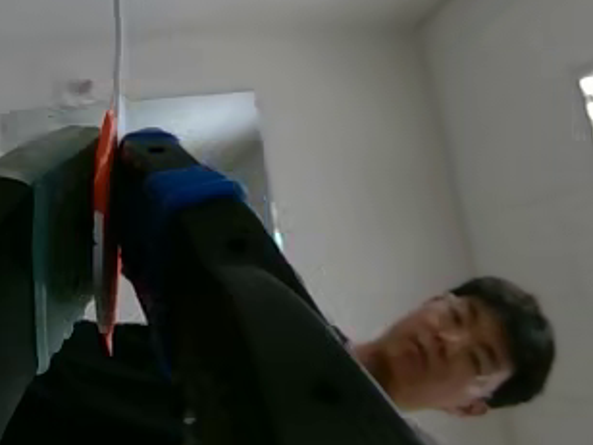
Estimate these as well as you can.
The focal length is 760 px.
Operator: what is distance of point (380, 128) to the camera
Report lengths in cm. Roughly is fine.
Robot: Its depth is about 263 cm.
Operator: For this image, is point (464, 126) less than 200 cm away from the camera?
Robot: no
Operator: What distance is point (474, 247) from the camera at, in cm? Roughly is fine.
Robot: 263 cm.
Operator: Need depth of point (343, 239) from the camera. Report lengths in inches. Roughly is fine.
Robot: Looks like 101 in.
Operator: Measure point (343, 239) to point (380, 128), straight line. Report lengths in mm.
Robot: Best guess: 406 mm.
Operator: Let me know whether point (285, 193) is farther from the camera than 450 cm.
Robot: no
